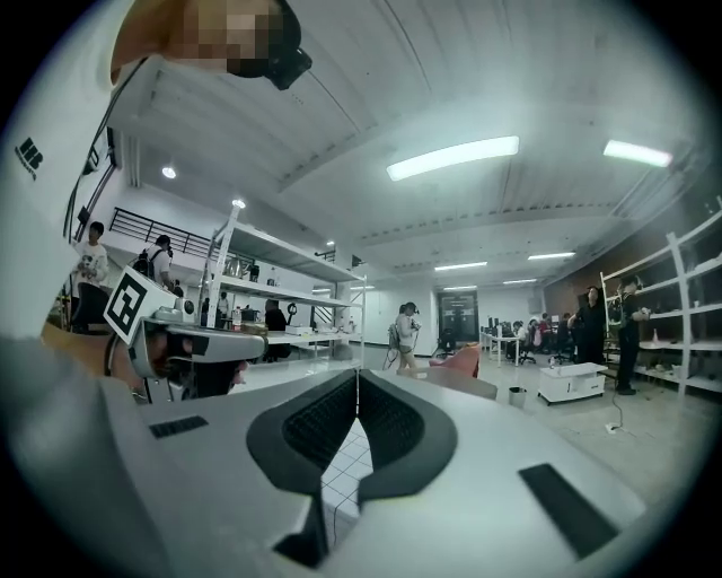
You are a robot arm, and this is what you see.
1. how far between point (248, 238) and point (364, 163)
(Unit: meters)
1.520m
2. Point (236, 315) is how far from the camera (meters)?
1.132m
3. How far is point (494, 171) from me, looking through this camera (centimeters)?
149.8cm
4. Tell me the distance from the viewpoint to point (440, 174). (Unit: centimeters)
176.3cm
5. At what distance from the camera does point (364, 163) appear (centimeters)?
173.0cm
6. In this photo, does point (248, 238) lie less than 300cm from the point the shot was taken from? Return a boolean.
True
